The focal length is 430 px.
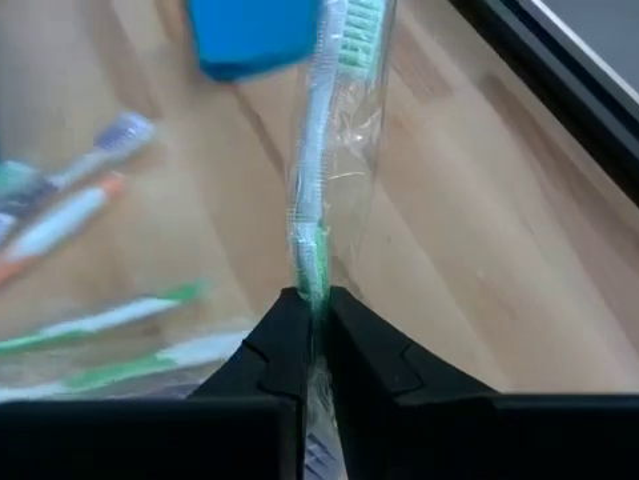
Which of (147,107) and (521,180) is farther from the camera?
(147,107)

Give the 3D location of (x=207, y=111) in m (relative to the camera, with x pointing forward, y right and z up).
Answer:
(0.252, -0.067, 0.076)

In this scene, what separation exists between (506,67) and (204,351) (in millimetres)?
219

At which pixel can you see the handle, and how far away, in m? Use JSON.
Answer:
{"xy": [312, 268], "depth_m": 0.106}

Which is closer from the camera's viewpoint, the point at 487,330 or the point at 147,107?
the point at 487,330

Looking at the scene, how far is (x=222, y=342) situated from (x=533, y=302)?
0.143 meters

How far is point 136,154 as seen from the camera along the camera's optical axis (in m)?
0.245

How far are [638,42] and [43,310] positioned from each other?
13.76 inches

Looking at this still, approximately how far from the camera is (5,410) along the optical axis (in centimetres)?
3.3

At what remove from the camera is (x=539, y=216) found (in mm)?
216

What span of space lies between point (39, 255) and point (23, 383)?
0.067 metres

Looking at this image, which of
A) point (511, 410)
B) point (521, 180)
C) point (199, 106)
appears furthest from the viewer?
point (199, 106)

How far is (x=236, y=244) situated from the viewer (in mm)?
222

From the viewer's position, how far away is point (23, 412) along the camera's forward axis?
0.109 ft

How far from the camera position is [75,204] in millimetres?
233

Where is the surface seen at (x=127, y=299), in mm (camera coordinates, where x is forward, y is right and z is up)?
(215, -99, -30)

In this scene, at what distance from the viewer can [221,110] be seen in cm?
25.1

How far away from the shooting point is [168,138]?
248mm
